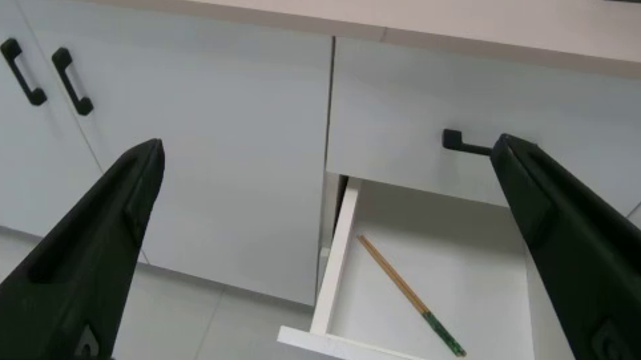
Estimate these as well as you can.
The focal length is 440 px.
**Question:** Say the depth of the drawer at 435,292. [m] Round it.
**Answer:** 0.69 m

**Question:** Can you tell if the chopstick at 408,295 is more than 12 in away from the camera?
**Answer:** yes

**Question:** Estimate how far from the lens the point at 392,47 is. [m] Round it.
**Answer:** 0.43 m

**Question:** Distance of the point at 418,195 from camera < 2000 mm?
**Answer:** yes

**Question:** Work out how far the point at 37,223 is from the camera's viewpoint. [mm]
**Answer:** 965 mm

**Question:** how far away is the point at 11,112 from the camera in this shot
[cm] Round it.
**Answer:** 67 cm

